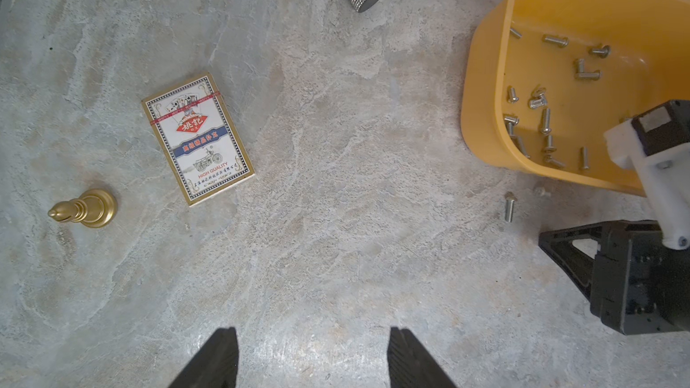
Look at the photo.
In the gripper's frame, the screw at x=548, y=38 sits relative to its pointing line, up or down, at 6 cm up.
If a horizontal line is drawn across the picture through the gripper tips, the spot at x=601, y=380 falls below it.
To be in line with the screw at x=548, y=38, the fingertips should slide 23 cm to the right.
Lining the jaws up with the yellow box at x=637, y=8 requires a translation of 27 cm to the right and 8 cm up.
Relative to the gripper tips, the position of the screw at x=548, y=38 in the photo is higher.
